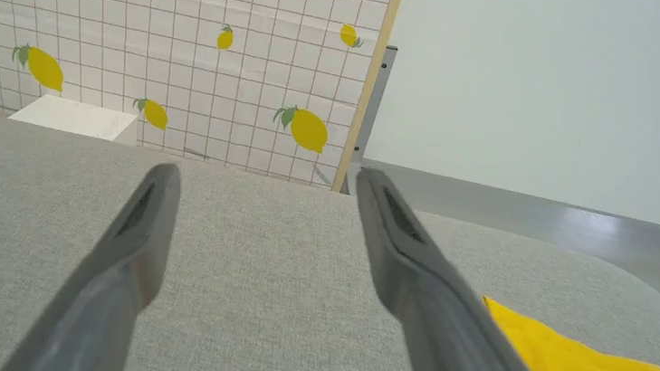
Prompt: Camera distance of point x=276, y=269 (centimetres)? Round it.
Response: Roughly 33 centimetres

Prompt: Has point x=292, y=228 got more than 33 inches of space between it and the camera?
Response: No

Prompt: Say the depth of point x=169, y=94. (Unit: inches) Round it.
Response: Roughly 35 inches

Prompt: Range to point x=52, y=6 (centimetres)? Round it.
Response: Roughly 79 centimetres

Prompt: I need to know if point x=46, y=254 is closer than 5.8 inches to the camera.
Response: No

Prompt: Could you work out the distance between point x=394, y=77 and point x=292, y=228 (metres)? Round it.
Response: Roughly 0.74 metres

